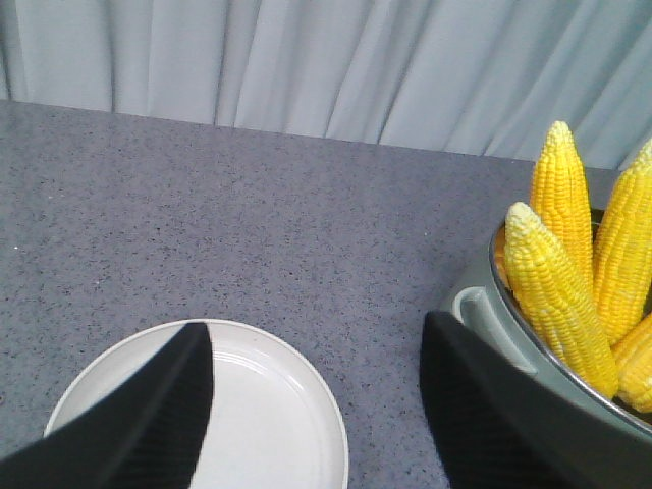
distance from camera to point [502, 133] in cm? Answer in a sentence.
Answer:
The image puts point [502, 133] at a depth of 78 cm.
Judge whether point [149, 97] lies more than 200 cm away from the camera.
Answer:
no
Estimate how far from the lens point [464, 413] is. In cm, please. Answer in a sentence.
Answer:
Point [464, 413] lies at roughly 9 cm from the camera.
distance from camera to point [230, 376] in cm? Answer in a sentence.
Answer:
The distance from the camera to point [230, 376] is 40 cm.
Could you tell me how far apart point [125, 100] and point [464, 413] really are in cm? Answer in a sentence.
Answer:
The straight-line distance between point [125, 100] and point [464, 413] is 66 cm.
